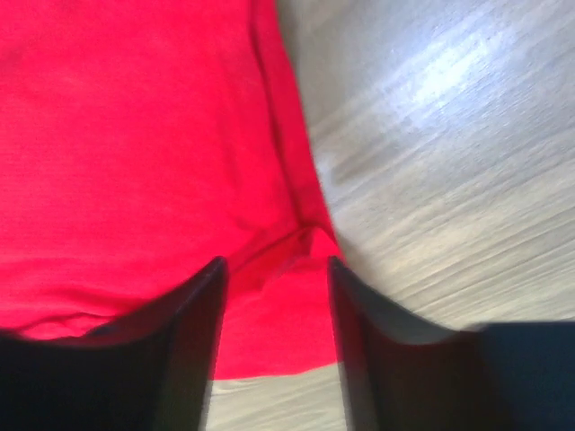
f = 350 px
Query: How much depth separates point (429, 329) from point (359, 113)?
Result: 79 mm
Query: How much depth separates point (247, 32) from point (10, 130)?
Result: 33 mm
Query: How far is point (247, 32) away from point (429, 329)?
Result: 122 mm
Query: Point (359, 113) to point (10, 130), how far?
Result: 167 mm
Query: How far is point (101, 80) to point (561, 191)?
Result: 218 mm
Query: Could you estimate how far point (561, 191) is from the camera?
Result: 167 mm
